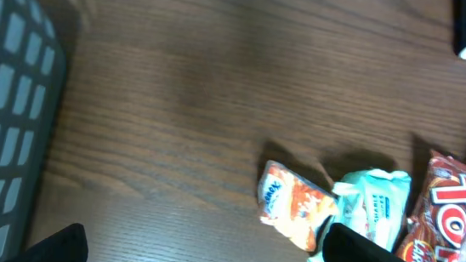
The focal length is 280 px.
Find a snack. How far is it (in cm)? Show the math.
Pixel: (298, 205)
Edge pixels: (258, 186), (321, 224)
Size in the image = √((321 - 258)² + (224 - 186)²) = 74 px
Physical size ≈ 5.8 cm
Distance from the camera = focal length × physical size / size in the image = 280 × 5.8 / 74 = 21.9 cm
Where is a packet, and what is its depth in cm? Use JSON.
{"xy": [373, 190], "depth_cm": 22.2}
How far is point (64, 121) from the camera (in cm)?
26.4
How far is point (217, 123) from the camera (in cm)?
26.6
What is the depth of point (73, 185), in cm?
25.9
